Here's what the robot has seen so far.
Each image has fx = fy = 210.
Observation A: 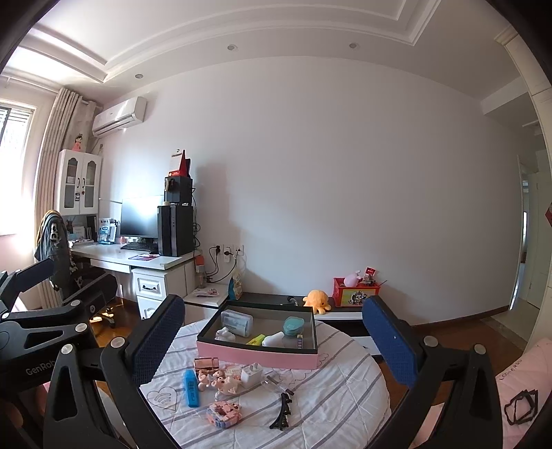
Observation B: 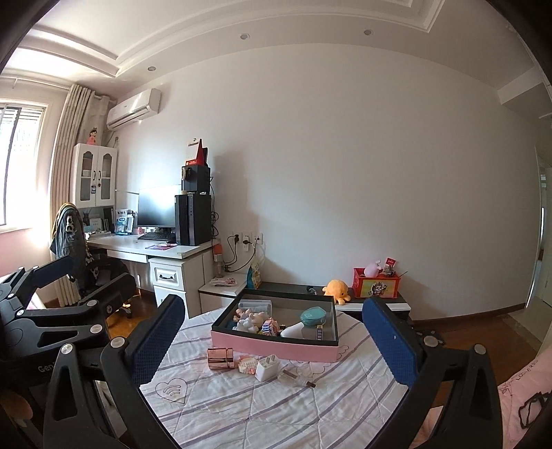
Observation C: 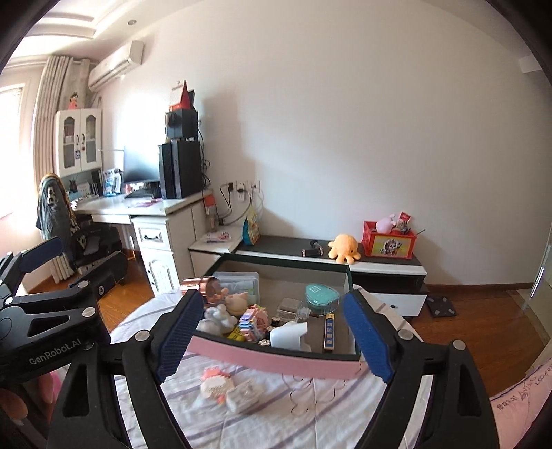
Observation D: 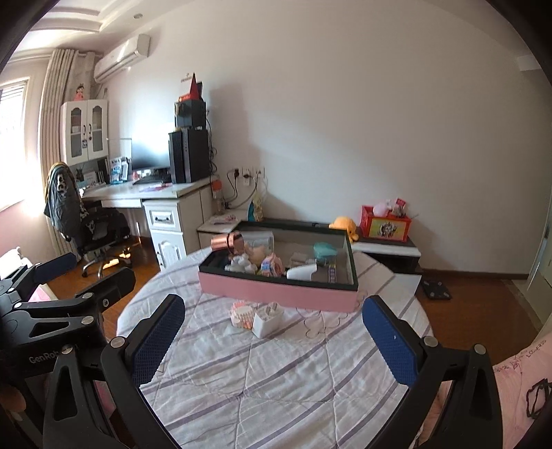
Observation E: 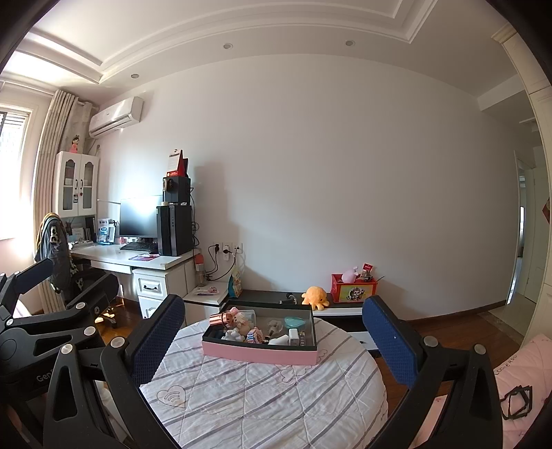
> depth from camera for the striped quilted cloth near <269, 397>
approximately 0.34 meters
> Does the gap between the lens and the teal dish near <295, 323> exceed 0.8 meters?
no
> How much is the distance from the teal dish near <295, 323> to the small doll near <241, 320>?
approximately 0.16 meters
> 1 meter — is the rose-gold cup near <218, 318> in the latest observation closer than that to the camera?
yes
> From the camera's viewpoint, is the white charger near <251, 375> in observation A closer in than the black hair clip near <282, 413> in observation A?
no
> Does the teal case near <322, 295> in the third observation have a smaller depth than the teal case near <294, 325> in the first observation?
yes
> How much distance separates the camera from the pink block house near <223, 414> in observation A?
approximately 0.26 meters
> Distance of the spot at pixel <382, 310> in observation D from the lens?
approximately 0.09 meters
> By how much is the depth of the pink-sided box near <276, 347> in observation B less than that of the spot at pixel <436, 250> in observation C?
0.88 meters
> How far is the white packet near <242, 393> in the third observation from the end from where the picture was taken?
approximately 0.19 meters
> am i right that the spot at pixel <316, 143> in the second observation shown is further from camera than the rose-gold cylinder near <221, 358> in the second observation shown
yes
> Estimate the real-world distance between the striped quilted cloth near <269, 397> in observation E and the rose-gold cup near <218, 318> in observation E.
approximately 0.25 meters
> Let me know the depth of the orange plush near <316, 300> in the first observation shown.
approximately 1.36 meters
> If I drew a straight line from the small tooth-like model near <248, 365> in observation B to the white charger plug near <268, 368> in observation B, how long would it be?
approximately 0.05 meters
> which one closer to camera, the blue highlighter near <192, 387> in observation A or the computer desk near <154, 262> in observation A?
the blue highlighter
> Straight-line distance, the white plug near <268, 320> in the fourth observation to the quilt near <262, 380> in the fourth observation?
approximately 0.08 meters
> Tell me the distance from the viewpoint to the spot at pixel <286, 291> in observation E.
approximately 1.70 meters
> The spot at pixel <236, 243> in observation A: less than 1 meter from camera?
no
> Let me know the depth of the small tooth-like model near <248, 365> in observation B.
approximately 0.36 meters
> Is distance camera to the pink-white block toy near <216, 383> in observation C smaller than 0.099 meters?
no
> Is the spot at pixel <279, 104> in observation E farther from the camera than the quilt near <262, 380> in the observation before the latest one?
yes
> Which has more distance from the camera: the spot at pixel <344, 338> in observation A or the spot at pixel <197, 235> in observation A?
the spot at pixel <197, 235> in observation A
